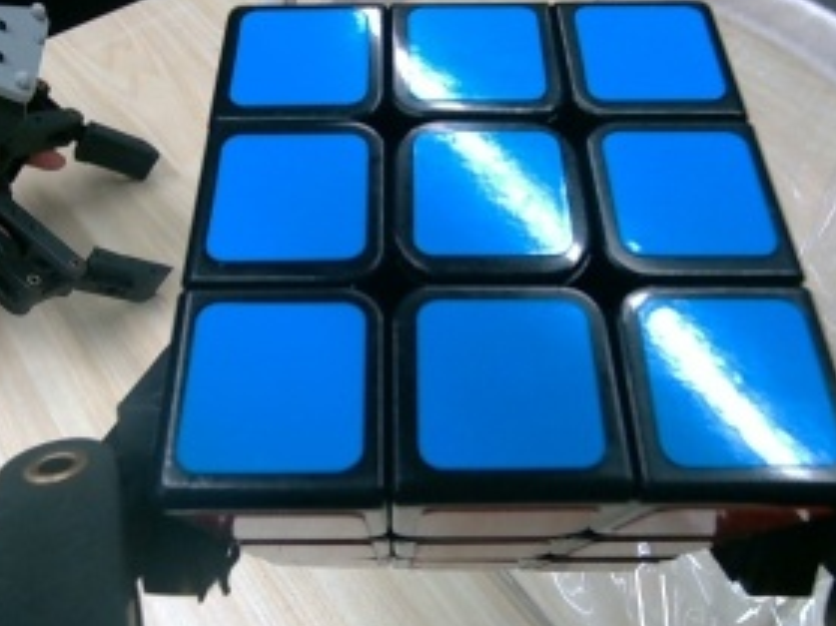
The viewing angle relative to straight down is 32 degrees.
